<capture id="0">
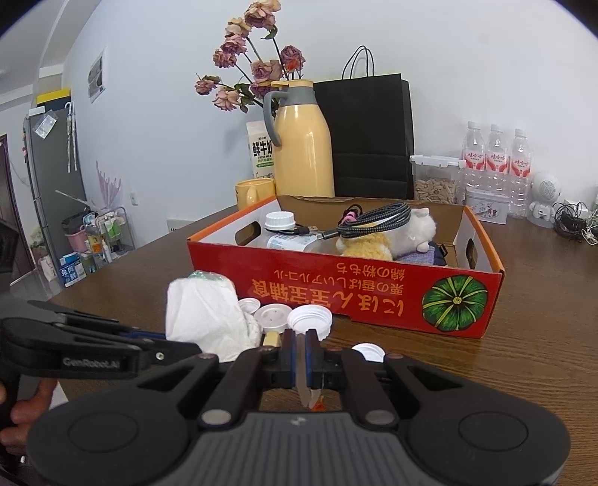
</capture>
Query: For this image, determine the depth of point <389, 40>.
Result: 526 millimetres.
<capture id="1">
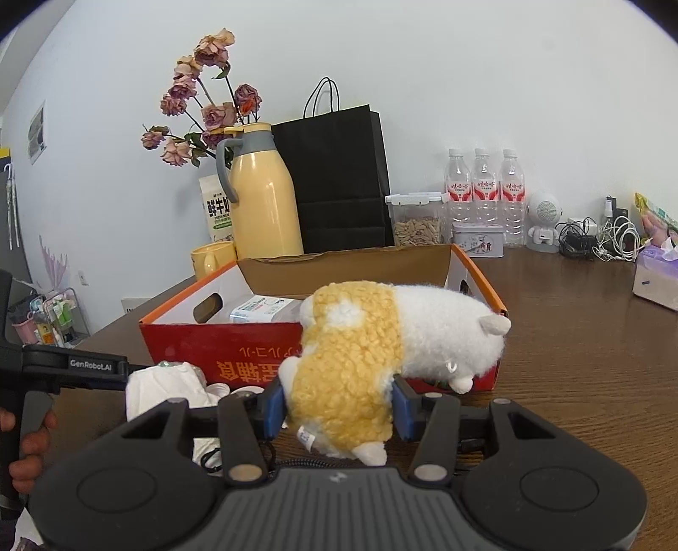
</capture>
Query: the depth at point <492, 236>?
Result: 562 millimetres.
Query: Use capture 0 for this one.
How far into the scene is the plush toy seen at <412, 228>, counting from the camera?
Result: 291 millimetres.
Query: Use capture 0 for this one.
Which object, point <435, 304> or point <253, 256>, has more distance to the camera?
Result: Point <253, 256>.
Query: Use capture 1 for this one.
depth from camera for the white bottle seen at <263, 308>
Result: 339 millimetres.
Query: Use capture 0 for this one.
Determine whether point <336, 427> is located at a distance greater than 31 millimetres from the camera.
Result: Yes.
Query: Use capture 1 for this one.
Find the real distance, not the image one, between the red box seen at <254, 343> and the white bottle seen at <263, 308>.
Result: 99 millimetres.
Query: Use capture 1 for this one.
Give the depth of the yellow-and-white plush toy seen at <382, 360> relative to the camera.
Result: 127 millimetres.
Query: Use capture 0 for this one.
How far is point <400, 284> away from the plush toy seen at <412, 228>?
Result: 99 millimetres.
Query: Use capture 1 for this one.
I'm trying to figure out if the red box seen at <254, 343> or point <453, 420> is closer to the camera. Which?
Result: Point <453, 420>.
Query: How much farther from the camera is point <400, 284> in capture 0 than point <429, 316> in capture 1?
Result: 77 millimetres.
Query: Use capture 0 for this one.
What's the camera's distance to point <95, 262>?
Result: 1743 millimetres.
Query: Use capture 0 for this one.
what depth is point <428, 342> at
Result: 225 millimetres.
